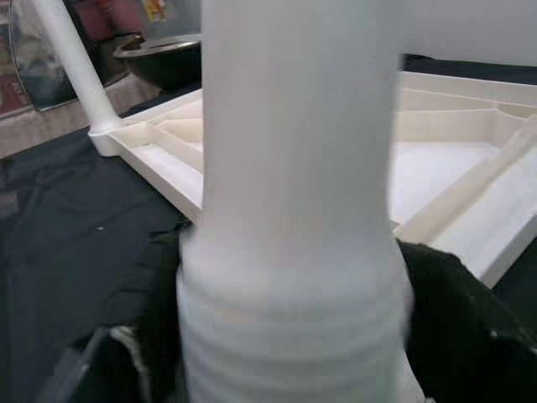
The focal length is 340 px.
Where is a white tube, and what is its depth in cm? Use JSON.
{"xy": [60, 28], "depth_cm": 40.7}
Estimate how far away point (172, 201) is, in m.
0.33
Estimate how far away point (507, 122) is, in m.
0.29
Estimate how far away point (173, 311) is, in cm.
6.7
